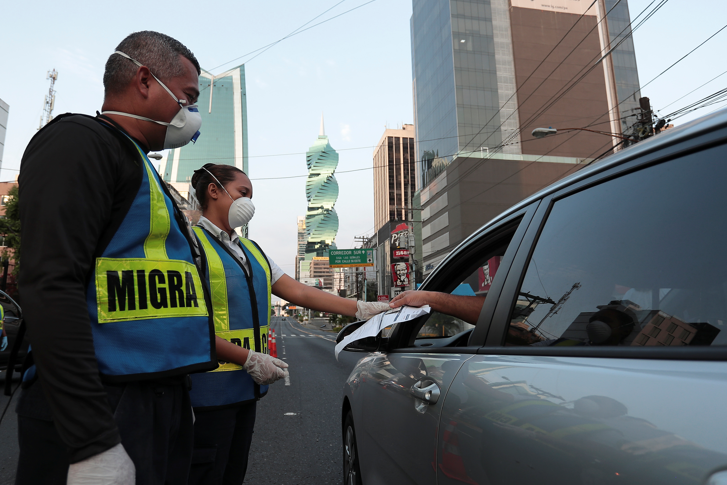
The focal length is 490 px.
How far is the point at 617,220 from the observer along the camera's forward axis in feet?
4.06

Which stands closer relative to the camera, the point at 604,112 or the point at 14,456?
the point at 14,456

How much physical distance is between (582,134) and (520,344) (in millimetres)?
83031

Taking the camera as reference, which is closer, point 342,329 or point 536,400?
point 536,400

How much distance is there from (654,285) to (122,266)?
1255mm

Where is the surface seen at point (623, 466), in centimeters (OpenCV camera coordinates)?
(45, 39, 87)

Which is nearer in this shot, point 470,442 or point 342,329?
point 470,442

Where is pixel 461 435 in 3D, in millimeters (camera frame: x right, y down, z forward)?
(278, 555, 1415)

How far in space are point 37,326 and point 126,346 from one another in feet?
0.74

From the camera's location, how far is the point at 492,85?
75.8 metres

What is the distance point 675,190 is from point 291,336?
3492cm

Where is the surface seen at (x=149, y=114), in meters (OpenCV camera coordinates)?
(-0.68, -0.40, 1.53)

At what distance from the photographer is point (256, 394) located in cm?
219

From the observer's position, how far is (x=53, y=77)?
2392 inches

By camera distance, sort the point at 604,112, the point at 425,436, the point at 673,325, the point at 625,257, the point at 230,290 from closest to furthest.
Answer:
1. the point at 673,325
2. the point at 625,257
3. the point at 425,436
4. the point at 230,290
5. the point at 604,112

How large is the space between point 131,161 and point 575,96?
285 ft

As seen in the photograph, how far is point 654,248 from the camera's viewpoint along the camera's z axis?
1.10 m

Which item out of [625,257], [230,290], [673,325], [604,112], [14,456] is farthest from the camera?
[604,112]

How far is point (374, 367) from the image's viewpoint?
8.56 ft

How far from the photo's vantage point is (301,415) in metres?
6.55

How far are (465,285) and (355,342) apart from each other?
66 cm

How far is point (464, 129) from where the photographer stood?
73.6 metres

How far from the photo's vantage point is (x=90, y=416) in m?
1.05
